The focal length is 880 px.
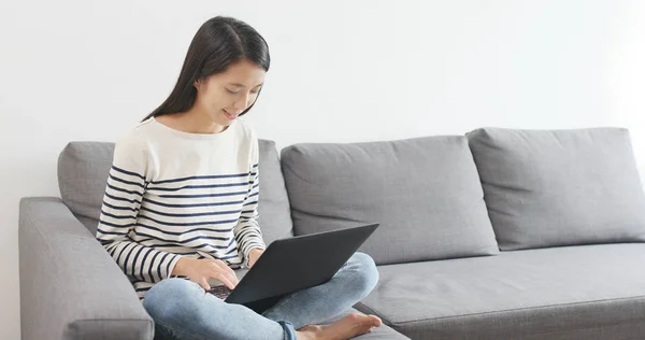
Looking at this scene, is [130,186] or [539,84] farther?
[539,84]

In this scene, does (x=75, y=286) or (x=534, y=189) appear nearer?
(x=75, y=286)

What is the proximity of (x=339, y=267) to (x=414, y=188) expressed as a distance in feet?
2.91

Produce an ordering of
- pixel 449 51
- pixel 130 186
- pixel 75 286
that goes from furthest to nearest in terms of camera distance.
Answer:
pixel 449 51 → pixel 130 186 → pixel 75 286

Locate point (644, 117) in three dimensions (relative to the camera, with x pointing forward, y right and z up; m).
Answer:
(3.54, 1.30, 0.21)

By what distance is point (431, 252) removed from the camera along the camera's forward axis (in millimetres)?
2689

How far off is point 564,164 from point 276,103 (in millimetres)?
989

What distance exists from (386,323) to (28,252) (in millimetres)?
864

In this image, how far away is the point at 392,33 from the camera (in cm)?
303

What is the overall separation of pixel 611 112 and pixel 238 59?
2.02m

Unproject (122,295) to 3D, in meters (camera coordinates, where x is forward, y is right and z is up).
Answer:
(1.45, -0.33, -0.21)

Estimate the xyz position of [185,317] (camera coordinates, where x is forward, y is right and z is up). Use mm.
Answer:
(1618, -252, -272)

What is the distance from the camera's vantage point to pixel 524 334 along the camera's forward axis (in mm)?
2193

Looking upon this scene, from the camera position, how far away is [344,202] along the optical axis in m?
2.65

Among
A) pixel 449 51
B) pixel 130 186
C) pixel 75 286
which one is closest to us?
pixel 75 286

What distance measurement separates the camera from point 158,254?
1881mm

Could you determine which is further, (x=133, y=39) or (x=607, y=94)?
(x=607, y=94)

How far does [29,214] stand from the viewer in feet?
7.17

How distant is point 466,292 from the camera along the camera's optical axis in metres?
2.28

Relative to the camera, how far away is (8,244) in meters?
2.59

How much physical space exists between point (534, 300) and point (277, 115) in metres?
1.07

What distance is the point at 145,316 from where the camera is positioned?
1396 millimetres

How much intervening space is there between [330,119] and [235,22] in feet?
3.41
